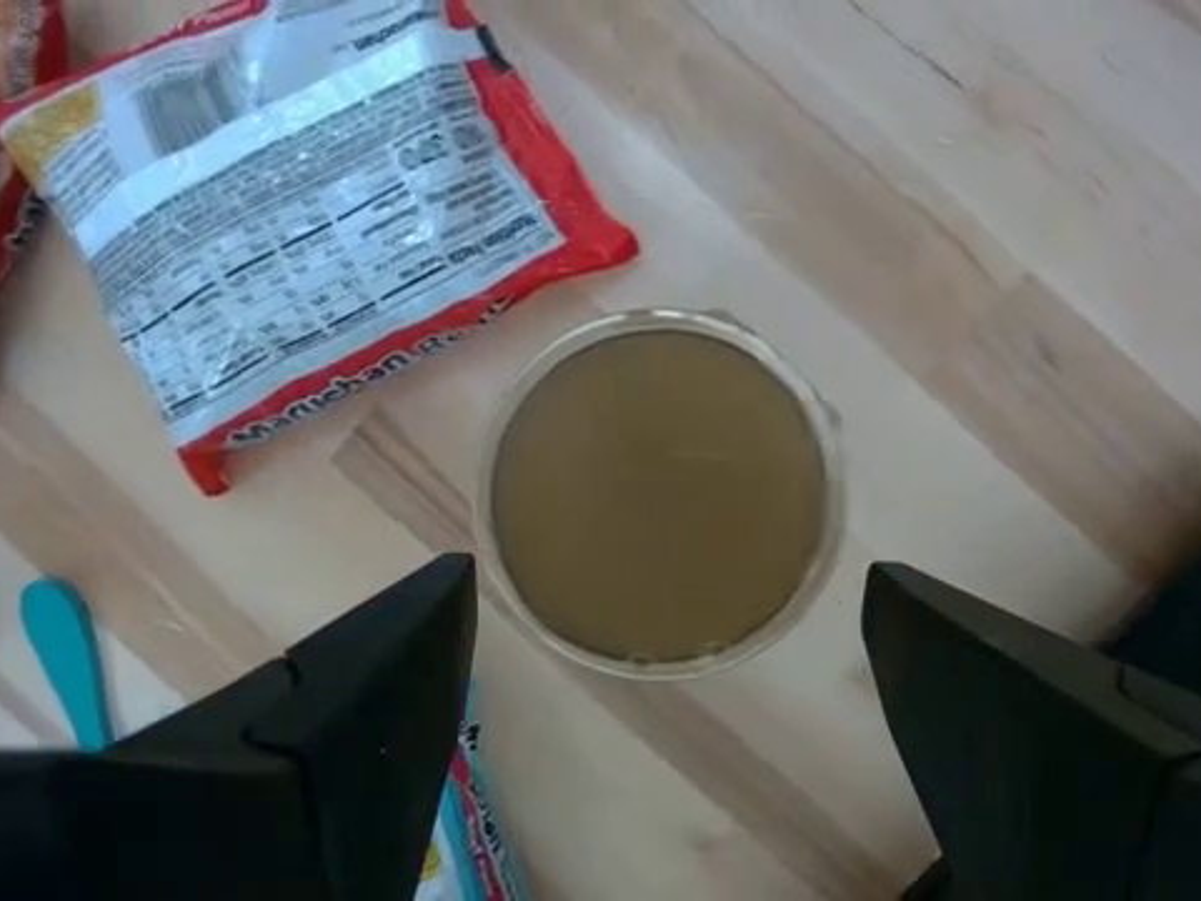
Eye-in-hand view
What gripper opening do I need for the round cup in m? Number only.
0.057
